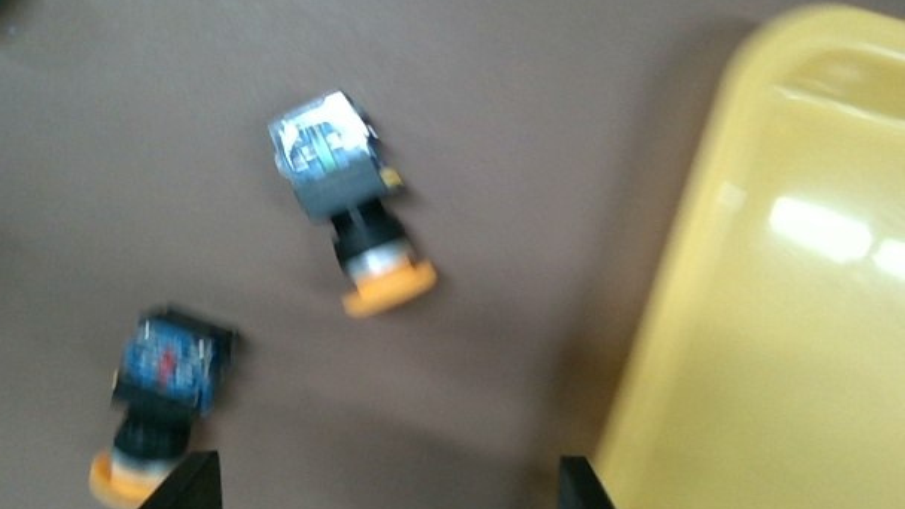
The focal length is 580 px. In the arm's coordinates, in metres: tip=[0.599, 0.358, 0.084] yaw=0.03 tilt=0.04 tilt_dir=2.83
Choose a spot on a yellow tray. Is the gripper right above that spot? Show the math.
Yellow tray: at (753, 438)
Where the gripper would land: (413, 372)
Offset right in the image ≈ 0.150 m
Offset up in the image ≈ -0.031 m
Image right, in the arm's axes = (cos(yaw), sin(yaw)) = (cos(0.03), sin(0.03)) = (1.000, 0.030)
Image up, in the arm's axes = (-sin(yaw), cos(yaw)) = (-0.030, 1.000)
Move = offset right × image right + offset up × image up = 0.150 × (1.000, 0.030) + (-0.031) × (-0.030, 1.000) = (0.151, -0.026) m
Goal = tip + move = (0.599, 0.358) + (0.151, -0.026) = (0.750, 0.332) m
Distance to move = √(0.151² + (-0.026)²) = 0.153 m
Lined up (within 0.02 m)? 0.153 ≥ 0.02, so no
